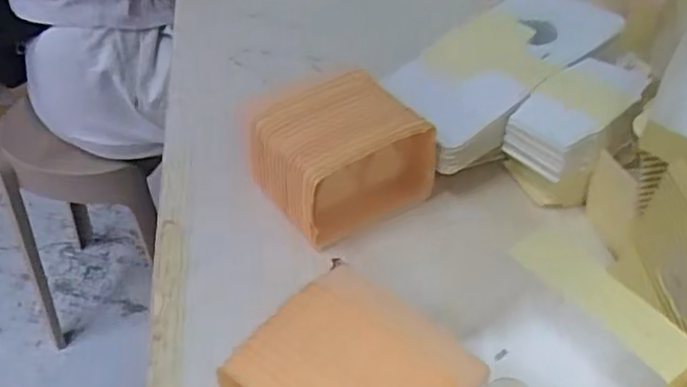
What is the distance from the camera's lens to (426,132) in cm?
42.5

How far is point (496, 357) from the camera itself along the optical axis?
37.6 cm

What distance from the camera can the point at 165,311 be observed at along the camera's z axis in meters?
0.388

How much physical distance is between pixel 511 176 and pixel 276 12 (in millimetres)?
367

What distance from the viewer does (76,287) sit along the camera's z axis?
51.24 inches

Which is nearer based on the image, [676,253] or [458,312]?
[676,253]

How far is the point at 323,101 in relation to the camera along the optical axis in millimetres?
432

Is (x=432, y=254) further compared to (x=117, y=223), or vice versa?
(x=117, y=223)

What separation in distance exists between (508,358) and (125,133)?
65.3 centimetres

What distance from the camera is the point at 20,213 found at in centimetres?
97.3

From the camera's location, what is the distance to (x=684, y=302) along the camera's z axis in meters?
0.332

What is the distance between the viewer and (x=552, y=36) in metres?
0.482

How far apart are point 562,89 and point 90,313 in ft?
3.502

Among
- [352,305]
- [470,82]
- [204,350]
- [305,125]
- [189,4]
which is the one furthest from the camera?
[189,4]

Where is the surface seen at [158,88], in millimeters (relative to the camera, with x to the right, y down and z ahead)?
(-249, -141, 852)

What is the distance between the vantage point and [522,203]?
460 mm

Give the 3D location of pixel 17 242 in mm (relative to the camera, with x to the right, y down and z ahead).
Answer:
(-714, 106, 1372)

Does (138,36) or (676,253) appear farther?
(138,36)

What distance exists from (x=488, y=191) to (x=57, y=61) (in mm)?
602

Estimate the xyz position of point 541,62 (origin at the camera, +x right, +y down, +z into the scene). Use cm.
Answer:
(14.1, -9.4, 47.2)

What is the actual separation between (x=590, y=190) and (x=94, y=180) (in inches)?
28.19

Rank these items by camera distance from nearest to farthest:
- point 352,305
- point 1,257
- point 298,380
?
point 298,380 < point 352,305 < point 1,257

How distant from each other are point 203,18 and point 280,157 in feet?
1.538
